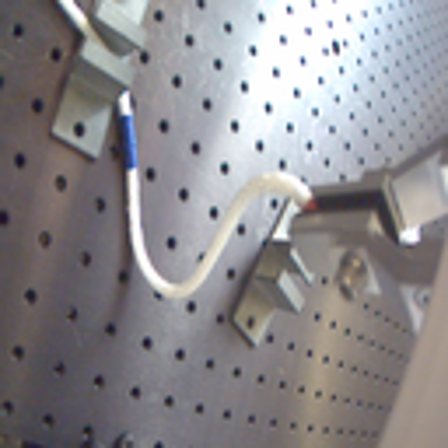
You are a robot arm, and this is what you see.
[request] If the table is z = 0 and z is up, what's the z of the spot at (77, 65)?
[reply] 0.7 inches
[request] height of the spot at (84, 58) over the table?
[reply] 1.0 inches
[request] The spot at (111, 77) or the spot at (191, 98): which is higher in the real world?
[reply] The spot at (111, 77)
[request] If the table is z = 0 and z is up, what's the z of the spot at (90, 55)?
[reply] 1.0 inches
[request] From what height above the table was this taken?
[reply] 8.0 inches
